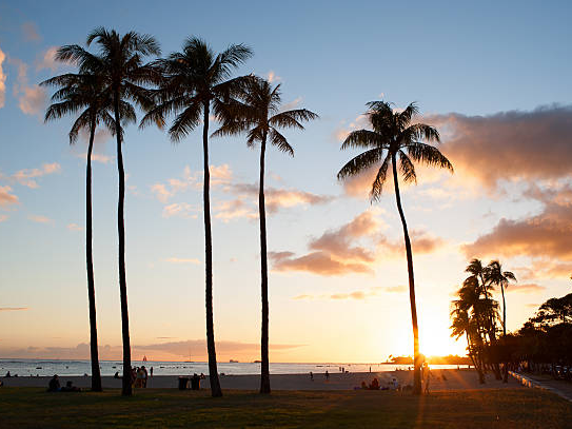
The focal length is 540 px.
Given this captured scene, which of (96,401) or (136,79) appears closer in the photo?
(96,401)

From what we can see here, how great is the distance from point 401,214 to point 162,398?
1691cm

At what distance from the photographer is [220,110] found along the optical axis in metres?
30.9

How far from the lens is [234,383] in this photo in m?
62.2

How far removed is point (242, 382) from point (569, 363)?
39142 millimetres

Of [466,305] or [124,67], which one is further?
[466,305]

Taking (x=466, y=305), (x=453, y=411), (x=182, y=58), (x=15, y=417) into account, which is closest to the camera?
(x=15, y=417)

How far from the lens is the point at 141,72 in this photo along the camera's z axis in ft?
99.7

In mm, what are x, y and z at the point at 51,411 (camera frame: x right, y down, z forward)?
(-7966, 6683, 18483)

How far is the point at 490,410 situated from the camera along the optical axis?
19.8 m

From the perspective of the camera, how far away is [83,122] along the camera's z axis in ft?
107

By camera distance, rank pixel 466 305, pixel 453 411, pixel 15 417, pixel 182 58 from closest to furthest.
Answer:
pixel 15 417
pixel 453 411
pixel 182 58
pixel 466 305

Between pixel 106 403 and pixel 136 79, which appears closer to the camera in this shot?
pixel 106 403

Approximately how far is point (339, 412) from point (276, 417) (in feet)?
10.3

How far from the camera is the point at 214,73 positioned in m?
29.7

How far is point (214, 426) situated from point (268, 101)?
69.0ft

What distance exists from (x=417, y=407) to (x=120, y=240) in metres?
17.1

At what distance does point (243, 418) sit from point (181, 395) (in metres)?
11.2

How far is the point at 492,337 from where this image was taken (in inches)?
3009

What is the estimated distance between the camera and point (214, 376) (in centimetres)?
2671

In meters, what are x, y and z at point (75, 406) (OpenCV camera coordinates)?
(-7.88, 7.18, 20.37)

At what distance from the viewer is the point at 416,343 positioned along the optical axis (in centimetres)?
3041

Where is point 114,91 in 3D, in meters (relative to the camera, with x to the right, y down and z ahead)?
(-9.56, -6.87, 30.26)
